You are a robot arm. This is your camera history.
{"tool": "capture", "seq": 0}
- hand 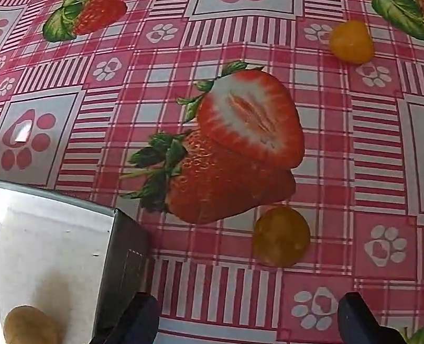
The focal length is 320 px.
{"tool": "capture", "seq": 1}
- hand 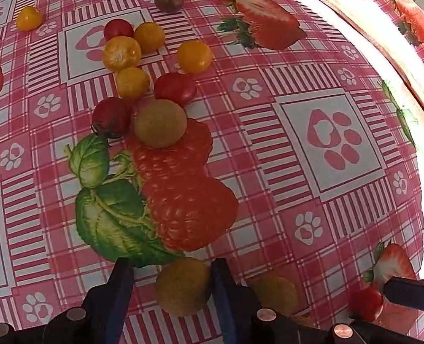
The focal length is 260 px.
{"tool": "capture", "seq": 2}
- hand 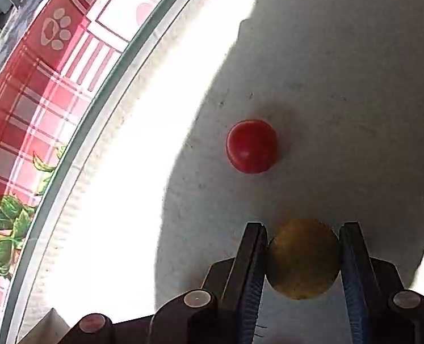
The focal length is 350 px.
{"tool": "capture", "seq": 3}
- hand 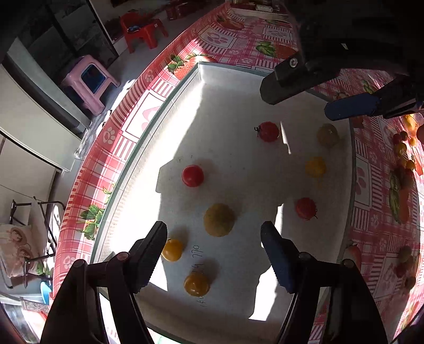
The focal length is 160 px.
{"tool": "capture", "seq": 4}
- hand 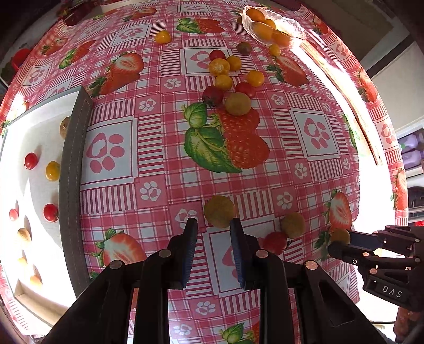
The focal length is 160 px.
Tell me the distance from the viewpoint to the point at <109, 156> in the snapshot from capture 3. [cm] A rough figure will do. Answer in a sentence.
Seen from the camera, the point at <109, 156> in the snapshot from capture 3 lies at a depth of 15 cm.

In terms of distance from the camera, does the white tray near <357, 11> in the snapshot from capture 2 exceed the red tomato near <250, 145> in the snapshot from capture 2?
yep

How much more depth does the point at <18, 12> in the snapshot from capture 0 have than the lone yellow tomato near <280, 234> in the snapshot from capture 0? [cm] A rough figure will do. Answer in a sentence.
Along the depth axis, the point at <18, 12> in the snapshot from capture 0 lies beyond the lone yellow tomato near <280, 234> in the snapshot from capture 0 by 14 cm.

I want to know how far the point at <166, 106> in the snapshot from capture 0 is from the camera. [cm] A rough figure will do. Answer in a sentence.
Along the camera's viewing axis, the point at <166, 106> in the snapshot from capture 0 is 17 cm out.

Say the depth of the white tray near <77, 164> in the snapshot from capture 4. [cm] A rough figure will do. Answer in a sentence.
The distance from the camera to the white tray near <77, 164> in the snapshot from capture 4 is 12 cm.

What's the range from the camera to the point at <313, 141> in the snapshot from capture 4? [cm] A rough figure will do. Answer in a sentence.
The point at <313, 141> in the snapshot from capture 4 lies at roughly 18 cm from the camera.

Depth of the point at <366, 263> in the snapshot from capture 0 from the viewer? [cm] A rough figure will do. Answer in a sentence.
The point at <366, 263> in the snapshot from capture 0 is at a depth of 12 cm.

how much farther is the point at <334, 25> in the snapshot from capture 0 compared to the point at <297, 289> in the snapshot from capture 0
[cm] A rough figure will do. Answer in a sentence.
How much farther the point at <334, 25> in the snapshot from capture 0 is than the point at <297, 289> in the snapshot from capture 0 from the camera: 5 cm.

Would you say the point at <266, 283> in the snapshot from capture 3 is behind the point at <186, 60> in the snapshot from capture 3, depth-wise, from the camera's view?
nope

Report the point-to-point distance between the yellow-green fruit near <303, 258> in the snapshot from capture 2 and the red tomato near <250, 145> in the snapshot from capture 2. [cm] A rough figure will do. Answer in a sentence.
The yellow-green fruit near <303, 258> in the snapshot from capture 2 and the red tomato near <250, 145> in the snapshot from capture 2 are 5 cm apart.

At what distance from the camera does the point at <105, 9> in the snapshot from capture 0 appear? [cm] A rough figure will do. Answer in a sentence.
The range from the camera to the point at <105, 9> in the snapshot from capture 0 is 22 cm.

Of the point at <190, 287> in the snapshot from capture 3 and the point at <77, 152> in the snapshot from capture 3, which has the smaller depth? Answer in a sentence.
Measured from the camera, the closer of the point at <190, 287> in the snapshot from capture 3 and the point at <77, 152> in the snapshot from capture 3 is the point at <190, 287> in the snapshot from capture 3.

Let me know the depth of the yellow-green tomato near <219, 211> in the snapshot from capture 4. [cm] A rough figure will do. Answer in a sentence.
The camera is separated from the yellow-green tomato near <219, 211> in the snapshot from capture 4 by 13 cm.

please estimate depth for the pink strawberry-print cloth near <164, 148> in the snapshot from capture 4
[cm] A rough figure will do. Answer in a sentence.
From the lens, the pink strawberry-print cloth near <164, 148> in the snapshot from capture 4 is about 15 cm away.

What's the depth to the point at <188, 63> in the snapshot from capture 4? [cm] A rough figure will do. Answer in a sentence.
The distance between the lens and the point at <188, 63> in the snapshot from capture 4 is 17 cm.

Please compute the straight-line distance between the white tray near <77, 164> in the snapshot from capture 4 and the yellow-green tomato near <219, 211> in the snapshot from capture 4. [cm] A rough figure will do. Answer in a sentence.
distance from the white tray near <77, 164> in the snapshot from capture 4 to the yellow-green tomato near <219, 211> in the snapshot from capture 4 is roughly 15 cm

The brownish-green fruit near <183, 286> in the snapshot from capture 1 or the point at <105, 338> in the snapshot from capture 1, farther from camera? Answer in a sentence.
Out of the brownish-green fruit near <183, 286> in the snapshot from capture 1 and the point at <105, 338> in the snapshot from capture 1, the one further from the camera is the brownish-green fruit near <183, 286> in the snapshot from capture 1.

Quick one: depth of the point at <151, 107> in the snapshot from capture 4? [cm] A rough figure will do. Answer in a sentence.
The depth of the point at <151, 107> in the snapshot from capture 4 is 15 cm.

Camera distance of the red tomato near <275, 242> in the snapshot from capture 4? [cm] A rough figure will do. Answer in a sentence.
The depth at the red tomato near <275, 242> in the snapshot from capture 4 is 13 cm.

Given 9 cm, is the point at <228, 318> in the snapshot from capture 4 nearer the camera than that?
nope

